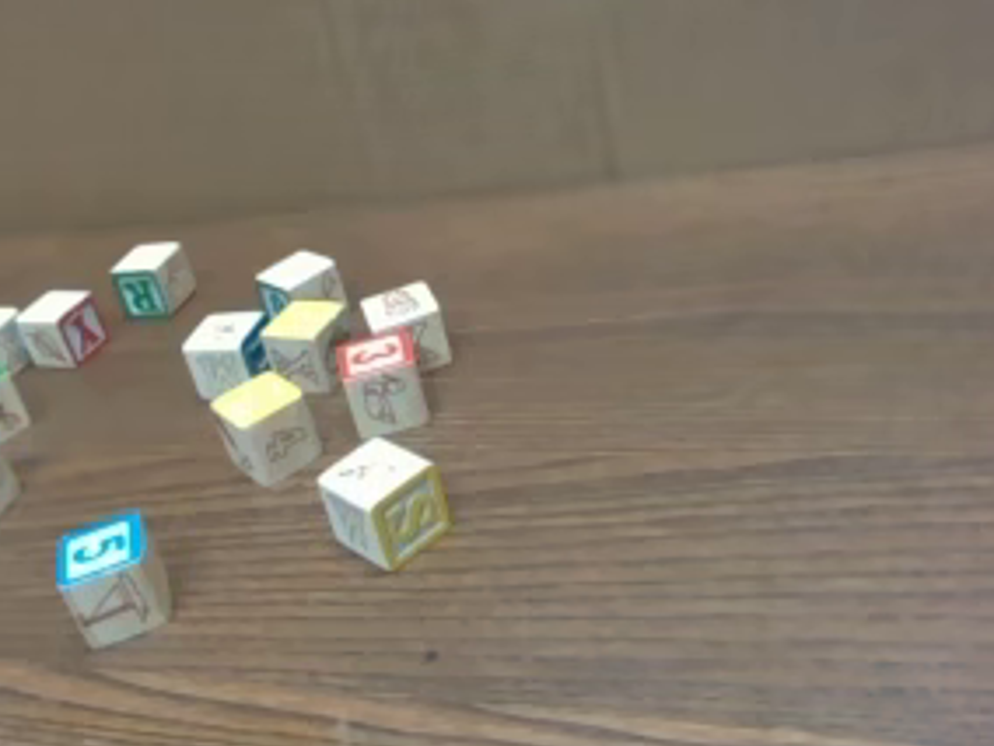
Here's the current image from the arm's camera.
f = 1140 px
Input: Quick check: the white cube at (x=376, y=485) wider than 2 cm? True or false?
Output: True
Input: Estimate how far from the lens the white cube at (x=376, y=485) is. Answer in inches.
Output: I'd say 15.4 in.
